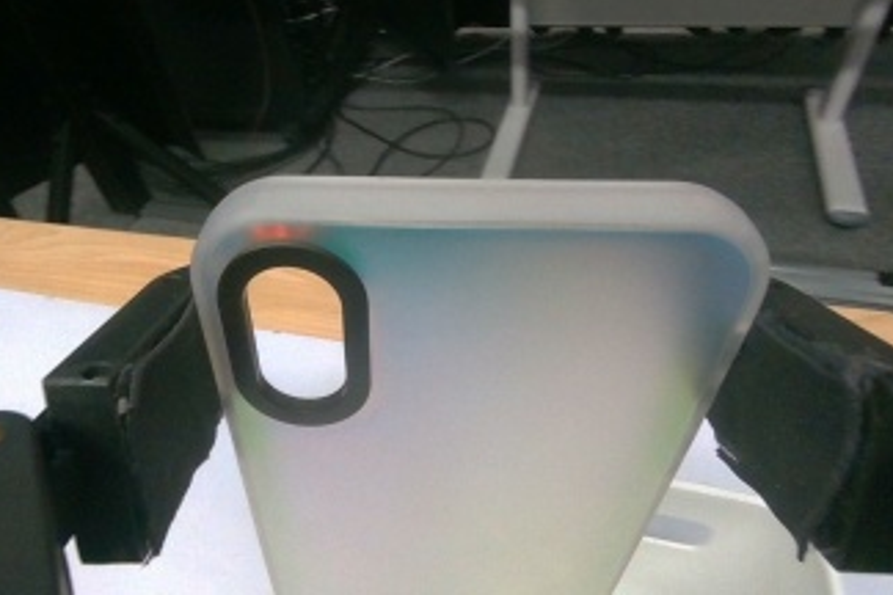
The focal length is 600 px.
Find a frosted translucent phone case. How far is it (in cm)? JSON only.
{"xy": [552, 298], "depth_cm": 6.9}
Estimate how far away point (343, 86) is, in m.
1.871
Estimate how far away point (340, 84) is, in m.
1.847
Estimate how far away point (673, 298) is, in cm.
6.9
